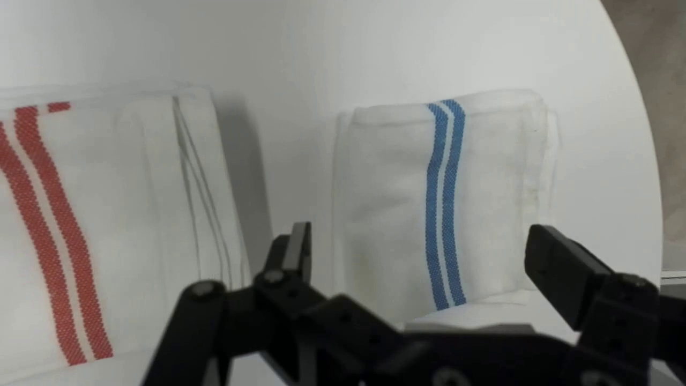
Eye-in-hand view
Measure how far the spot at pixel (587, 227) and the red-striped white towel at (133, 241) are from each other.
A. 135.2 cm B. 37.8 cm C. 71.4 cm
B

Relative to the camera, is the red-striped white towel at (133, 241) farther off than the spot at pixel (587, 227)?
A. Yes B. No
B

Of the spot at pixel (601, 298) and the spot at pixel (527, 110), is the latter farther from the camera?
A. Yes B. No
A

